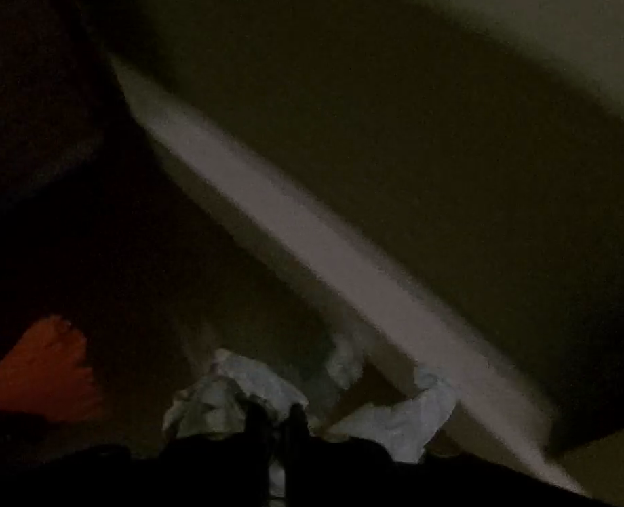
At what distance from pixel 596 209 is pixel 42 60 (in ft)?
1.545

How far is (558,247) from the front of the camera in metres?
0.258

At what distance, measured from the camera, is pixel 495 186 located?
0.271 meters

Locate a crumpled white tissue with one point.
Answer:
[235,392]

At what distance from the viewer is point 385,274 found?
42.2cm

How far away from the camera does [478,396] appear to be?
36.1 cm

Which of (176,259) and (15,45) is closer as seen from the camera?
(15,45)

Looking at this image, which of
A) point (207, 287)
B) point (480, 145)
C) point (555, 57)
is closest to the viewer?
point (555, 57)

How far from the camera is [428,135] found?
29.0cm

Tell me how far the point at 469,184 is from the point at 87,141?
42.1 centimetres

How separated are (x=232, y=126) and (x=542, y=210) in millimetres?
327

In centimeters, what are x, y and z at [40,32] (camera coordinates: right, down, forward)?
(-24.8, -21.5, 38.6)

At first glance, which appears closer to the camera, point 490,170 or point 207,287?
point 490,170

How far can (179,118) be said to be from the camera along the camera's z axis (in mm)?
543

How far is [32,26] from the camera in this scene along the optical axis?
37.5cm

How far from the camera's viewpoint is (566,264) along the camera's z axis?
260 mm

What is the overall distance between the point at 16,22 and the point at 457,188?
39.9 centimetres

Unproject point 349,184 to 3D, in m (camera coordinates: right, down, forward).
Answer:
(0.030, -0.055, 0.395)
